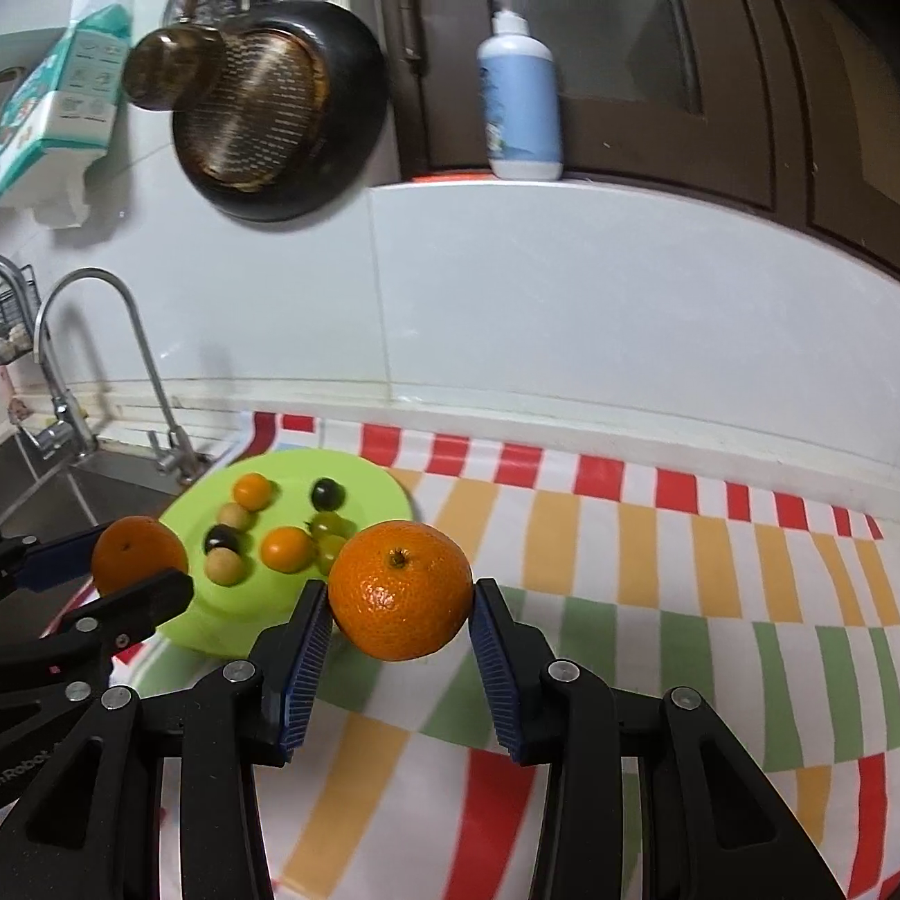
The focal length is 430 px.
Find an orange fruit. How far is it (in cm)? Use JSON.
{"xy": [399, 582], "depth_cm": 10.0}
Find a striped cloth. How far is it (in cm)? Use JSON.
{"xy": [661, 579], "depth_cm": 25.6}
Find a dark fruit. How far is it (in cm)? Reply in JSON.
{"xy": [326, 495], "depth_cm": 33.4}
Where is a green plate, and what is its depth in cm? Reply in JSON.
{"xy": [222, 620], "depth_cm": 25.5}
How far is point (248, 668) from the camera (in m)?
0.074
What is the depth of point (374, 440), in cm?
41.2
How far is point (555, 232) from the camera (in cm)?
27.0
